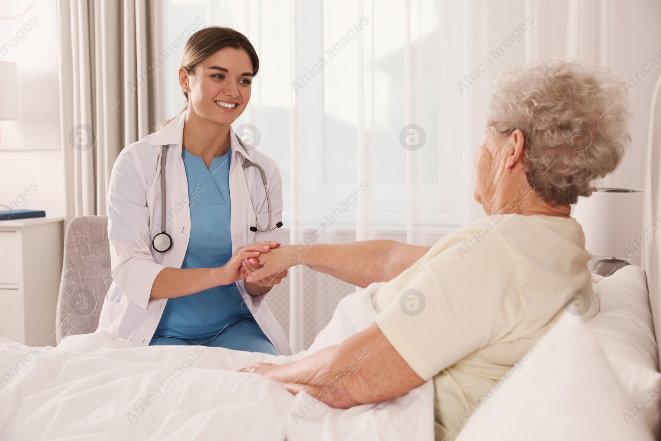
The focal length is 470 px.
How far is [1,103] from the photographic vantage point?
2.63 m

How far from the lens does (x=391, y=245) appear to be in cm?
142

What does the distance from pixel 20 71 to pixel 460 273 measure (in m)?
3.15

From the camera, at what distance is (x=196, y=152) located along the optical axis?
1700mm

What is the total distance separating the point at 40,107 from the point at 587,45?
10.1 feet

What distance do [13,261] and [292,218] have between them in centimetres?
141

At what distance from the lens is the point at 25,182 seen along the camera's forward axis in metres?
2.96

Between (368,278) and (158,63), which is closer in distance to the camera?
(368,278)

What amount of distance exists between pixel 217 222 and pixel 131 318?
42 centimetres

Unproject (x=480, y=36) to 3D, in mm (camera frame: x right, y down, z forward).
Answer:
(749, -915, 2354)

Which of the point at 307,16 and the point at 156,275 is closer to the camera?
the point at 156,275

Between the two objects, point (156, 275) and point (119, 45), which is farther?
point (119, 45)

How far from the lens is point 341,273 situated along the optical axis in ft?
4.63

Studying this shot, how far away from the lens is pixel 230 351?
1223 millimetres

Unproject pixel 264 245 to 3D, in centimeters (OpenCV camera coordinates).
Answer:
(-21, 8, 148)

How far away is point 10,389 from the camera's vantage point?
878mm

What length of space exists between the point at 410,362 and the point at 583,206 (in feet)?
4.31

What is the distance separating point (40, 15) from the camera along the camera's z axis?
9.47ft

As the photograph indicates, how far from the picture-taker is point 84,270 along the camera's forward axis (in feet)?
6.31

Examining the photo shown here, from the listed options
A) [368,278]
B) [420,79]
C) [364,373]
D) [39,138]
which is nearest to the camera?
[364,373]

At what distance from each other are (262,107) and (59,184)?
1.38 meters

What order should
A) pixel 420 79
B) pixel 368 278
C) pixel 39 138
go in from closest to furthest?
1. pixel 368 278
2. pixel 420 79
3. pixel 39 138

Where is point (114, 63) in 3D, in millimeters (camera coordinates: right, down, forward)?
(-1208, -877, 2635)
